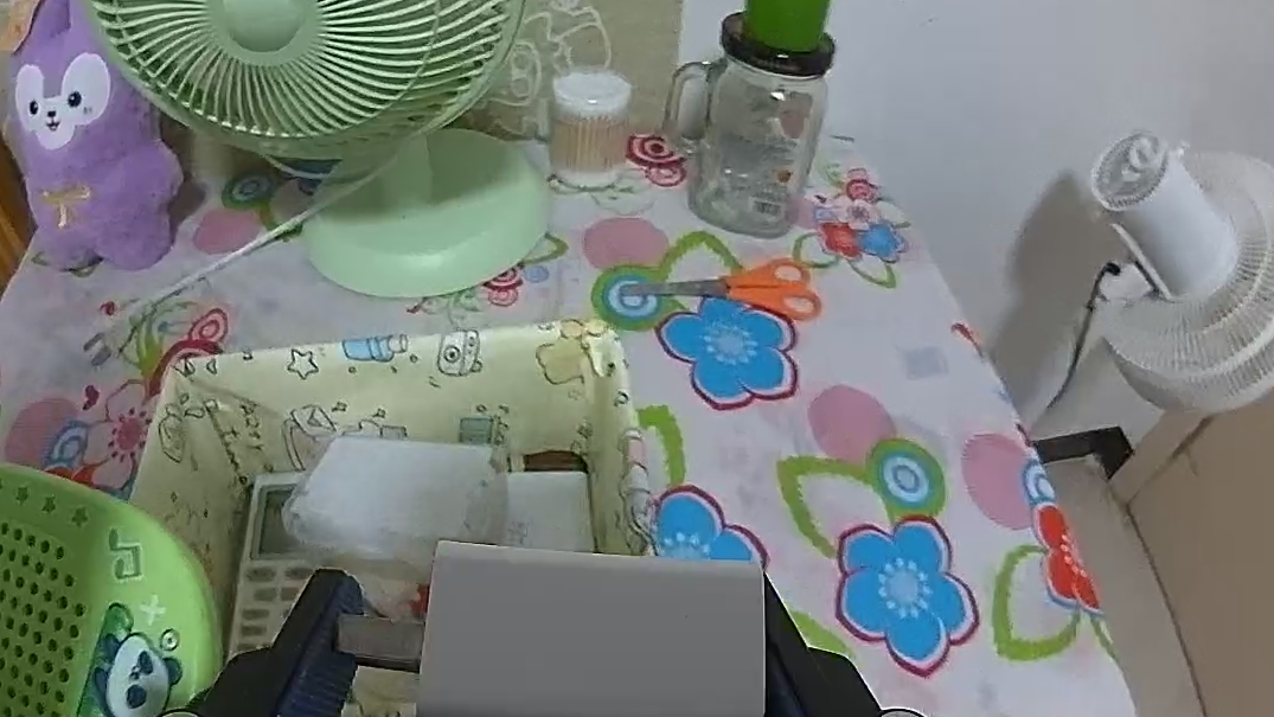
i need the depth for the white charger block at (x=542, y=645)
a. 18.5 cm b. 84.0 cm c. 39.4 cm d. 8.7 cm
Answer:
d
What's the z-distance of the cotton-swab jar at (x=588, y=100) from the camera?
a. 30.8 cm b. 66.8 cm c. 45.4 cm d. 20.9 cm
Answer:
c
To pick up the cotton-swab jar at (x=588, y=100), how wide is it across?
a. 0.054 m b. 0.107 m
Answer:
a
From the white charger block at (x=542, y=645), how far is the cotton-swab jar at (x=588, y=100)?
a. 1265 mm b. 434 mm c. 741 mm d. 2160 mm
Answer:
b
